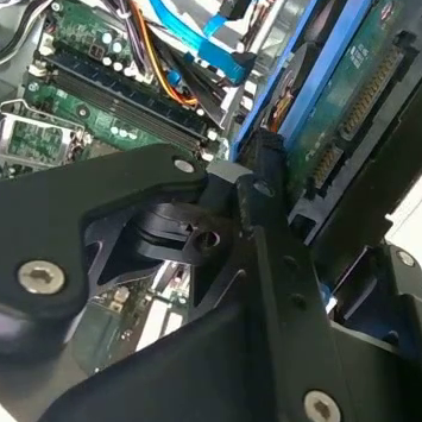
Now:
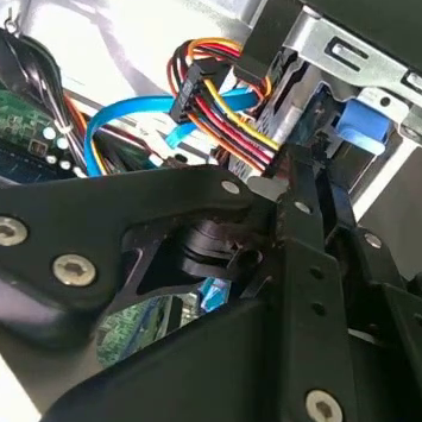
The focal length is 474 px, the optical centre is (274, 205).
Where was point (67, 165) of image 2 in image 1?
[119, 67]
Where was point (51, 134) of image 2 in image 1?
[108, 39]
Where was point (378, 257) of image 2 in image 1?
on the gripper
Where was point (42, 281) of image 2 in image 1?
on the gripper
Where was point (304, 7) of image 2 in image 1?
out of view
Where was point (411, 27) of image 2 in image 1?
out of view
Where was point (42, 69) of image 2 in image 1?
out of view
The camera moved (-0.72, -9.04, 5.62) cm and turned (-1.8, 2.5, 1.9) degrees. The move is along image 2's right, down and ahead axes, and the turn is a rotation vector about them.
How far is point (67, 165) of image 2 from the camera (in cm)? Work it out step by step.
In image 1: (119, 67)
Lens distortion: small
Without the rotation = (119, 67) rotated by (1.8, -2.5, -1.9) degrees = (89, 54)
Shift in y = 54 - 165 = -111 px
Pixels from centre = 54 - 205 = -151 px
Depth = (focal length * move down - pixels from centre * move ahead) / shift = (474 * (-9.04) - (-151) * 5.62) / (-111) = (-4284.96 - (-848.62)) / (-111) = -3436.34 / (-111) = 31.0 cm
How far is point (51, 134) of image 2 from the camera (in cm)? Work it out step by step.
In image 1: (108, 39)
Lens distortion: small
Without the rotation = (108, 39) rotated by (1.8, -2.5, -1.9) degrees = (76, 25)
Shift in y = 25 - 134 = -109 px
Pixels from centre = 25 - 205 = -180 px
Depth = (focal length * move down - pixels from centre * move ahead) / shift = (474 * (-9.04) - (-180) * 5.62) / (-109) = (-4284.96 - (-1011.6)) / (-109) = -3273.36 / (-109) = 30.0 cm
